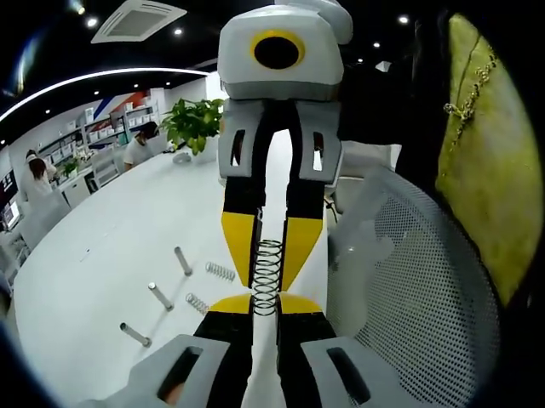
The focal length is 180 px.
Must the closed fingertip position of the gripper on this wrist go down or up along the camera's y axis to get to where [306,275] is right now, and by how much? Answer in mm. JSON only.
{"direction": "down", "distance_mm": 43}

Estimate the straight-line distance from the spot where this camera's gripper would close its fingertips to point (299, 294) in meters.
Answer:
0.144

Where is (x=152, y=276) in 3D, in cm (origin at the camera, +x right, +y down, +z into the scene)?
(-21.2, 12.0, 26.4)

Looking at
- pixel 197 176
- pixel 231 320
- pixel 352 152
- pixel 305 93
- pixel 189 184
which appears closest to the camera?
pixel 231 320

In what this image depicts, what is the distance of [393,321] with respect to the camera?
131 millimetres

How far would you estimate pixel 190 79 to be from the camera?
4.680 metres

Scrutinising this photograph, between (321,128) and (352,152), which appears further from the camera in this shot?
(352,152)

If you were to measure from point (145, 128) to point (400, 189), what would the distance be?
1.960 metres

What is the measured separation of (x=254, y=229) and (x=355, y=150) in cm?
129.7

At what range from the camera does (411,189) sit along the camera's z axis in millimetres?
177

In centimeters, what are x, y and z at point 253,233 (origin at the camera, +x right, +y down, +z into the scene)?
(-0.9, 1.3, 10.4)

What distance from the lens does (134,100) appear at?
386.3 centimetres

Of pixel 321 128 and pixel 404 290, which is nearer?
pixel 321 128

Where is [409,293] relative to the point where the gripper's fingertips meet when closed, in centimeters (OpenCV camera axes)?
(14.6, 2.9, 1.6)

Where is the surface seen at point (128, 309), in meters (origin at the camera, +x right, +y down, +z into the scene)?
(-0.234, 0.165, 0.198)

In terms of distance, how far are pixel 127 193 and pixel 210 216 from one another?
0.520 metres

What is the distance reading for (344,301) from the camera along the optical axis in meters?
0.226

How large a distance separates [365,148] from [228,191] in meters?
1.306

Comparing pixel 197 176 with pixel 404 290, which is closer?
pixel 404 290

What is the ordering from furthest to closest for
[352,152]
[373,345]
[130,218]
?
[352,152], [130,218], [373,345]

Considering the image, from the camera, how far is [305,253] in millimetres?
99

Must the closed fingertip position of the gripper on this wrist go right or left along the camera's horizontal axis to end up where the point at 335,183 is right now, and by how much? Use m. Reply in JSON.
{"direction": "right", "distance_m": 0.037}

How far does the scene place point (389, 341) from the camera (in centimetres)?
11.8

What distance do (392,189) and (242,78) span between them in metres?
0.235

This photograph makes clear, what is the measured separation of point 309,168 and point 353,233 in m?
0.216

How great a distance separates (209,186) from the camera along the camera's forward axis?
0.572 meters

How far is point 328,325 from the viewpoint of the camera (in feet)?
0.215
